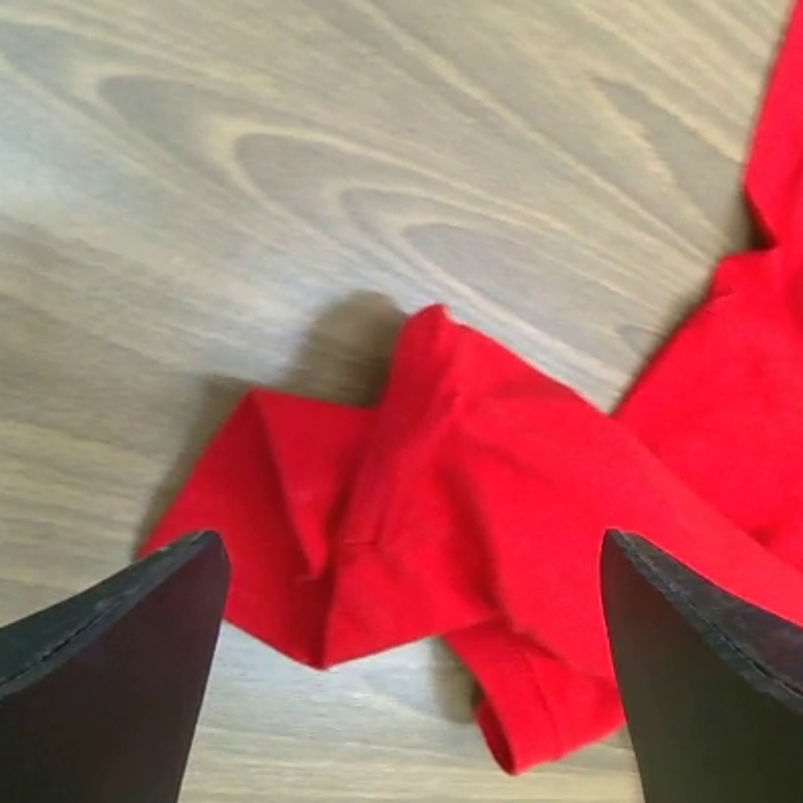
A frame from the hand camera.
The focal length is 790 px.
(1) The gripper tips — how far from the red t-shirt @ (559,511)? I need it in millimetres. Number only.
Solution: 110
